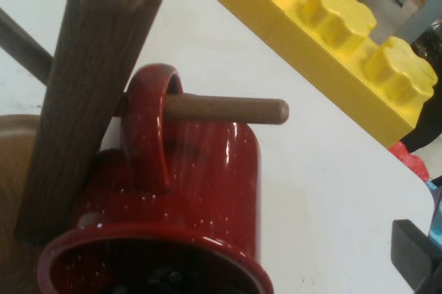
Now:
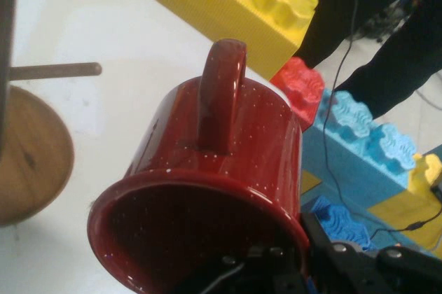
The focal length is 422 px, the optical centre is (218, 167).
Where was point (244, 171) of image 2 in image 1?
moved
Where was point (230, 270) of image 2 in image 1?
moved
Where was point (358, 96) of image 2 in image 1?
out of view
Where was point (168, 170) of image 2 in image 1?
moved
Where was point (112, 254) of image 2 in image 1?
moved
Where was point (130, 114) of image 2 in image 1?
hidden
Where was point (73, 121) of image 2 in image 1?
hidden
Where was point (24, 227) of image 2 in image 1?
out of view
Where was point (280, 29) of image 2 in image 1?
[392, 105]
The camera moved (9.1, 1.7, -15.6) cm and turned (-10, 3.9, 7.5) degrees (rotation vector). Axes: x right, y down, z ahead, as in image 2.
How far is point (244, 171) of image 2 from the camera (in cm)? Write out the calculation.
Match in image 1: it moved, so can't triangulate
Estimated depth ~ 14.0 cm
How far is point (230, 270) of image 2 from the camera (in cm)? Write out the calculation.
Match in image 1: it moved, so can't triangulate
Estimated depth ~ 13.1 cm
